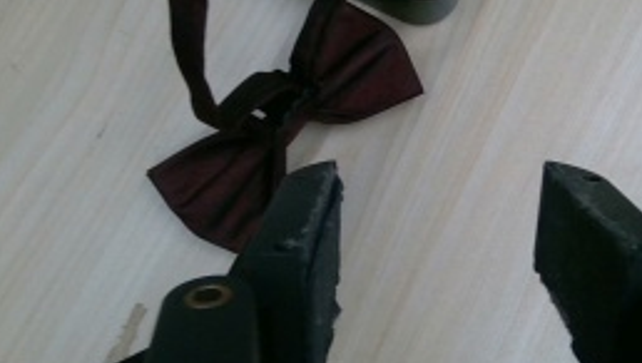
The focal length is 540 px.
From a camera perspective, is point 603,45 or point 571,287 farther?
point 603,45

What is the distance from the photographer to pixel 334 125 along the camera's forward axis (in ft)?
0.797

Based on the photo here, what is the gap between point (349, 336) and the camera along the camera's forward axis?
232mm

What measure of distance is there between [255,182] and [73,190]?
0.274 feet

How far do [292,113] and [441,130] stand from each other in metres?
0.066

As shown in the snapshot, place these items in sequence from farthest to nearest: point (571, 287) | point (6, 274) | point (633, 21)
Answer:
point (6, 274)
point (633, 21)
point (571, 287)

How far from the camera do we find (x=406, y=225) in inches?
9.21

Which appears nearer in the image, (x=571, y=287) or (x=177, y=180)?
(x=571, y=287)

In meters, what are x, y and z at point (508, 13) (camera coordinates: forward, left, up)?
(0.239, -0.087, 0.078)

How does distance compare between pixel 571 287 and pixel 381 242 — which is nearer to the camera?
pixel 571 287

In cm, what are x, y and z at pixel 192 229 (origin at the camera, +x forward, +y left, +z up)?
(24.0, 5.3, -2.1)

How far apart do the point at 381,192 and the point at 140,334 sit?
0.394 feet

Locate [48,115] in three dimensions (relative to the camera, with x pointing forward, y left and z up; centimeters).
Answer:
(26.1, 12.1, 3.0)

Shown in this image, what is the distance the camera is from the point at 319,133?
24.4 cm

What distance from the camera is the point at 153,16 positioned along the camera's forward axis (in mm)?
260

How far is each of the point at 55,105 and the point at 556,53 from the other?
0.229 m

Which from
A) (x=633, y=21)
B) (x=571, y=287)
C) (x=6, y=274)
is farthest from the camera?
(x=6, y=274)

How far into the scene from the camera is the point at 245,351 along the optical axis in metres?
0.061

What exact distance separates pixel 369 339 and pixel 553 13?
0.169 meters

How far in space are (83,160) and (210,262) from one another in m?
0.074

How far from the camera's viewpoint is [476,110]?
0.236 meters

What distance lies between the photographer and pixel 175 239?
0.247 metres

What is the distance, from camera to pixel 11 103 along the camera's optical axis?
264mm
